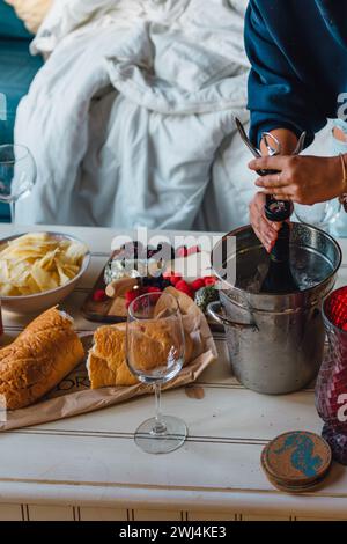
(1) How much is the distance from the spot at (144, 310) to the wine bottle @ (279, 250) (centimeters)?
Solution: 23.9 cm
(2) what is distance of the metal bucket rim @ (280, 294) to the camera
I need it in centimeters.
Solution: 149.3 cm
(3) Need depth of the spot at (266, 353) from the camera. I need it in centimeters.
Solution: 156.4 cm
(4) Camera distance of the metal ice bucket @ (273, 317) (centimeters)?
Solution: 152.0 cm
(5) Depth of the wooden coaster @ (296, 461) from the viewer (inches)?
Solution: 58.2 in
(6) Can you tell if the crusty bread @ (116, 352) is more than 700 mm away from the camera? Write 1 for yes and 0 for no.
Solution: 1
